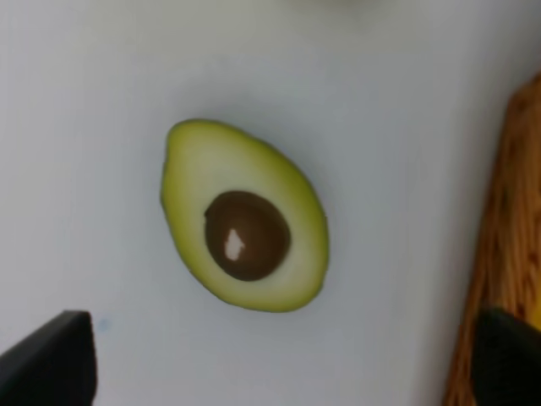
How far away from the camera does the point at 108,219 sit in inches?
9.55

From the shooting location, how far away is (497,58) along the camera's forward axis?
26.8 cm

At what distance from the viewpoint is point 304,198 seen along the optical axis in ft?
0.677

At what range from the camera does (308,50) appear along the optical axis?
23.9cm

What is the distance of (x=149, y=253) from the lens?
255 mm

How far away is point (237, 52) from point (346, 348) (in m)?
0.188

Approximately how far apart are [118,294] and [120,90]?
0.336 feet

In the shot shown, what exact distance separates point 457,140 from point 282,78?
0.105 metres

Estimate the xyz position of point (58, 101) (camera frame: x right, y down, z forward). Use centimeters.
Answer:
(-9.0, -4.5, 21.8)

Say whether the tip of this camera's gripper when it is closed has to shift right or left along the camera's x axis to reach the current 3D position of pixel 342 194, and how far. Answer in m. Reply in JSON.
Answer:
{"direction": "right", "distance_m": 0.034}

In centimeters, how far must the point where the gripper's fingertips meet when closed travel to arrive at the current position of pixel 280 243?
8.5

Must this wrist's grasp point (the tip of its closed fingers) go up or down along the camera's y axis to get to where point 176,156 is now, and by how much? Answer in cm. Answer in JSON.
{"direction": "up", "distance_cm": 5.1}

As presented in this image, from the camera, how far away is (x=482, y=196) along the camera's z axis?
0.275m

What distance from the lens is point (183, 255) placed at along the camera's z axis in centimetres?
21.3

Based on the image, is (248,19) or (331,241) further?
(331,241)

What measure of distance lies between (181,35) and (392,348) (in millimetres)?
225

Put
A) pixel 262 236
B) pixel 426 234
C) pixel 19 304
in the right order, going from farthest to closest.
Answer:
pixel 426 234 > pixel 19 304 > pixel 262 236

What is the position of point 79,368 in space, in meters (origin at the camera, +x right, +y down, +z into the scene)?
(-0.041, 0.035, 0.111)

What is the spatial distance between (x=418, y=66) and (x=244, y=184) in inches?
4.64

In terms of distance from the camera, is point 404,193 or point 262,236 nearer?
point 262,236

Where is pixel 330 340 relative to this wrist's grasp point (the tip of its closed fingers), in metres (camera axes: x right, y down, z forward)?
(0.032, 0.050, 0.189)

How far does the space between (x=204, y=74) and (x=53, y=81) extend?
63 millimetres

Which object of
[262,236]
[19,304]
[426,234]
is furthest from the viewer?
[426,234]

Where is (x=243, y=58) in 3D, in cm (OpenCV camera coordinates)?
(-1.3, -6.7, 23.2)

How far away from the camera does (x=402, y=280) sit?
0.305 meters

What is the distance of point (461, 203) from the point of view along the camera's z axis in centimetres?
28.2
